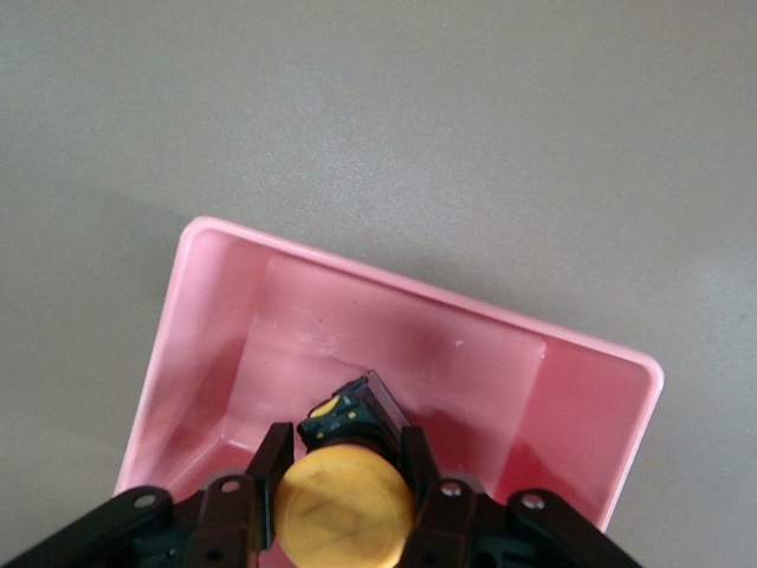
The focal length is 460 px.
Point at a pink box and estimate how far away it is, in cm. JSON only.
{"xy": [524, 402], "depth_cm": 20.2}
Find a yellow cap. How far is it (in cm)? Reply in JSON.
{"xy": [343, 503], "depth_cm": 12.3}
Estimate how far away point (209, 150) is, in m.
0.196
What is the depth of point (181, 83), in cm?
19.4
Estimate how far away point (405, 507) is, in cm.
12.5
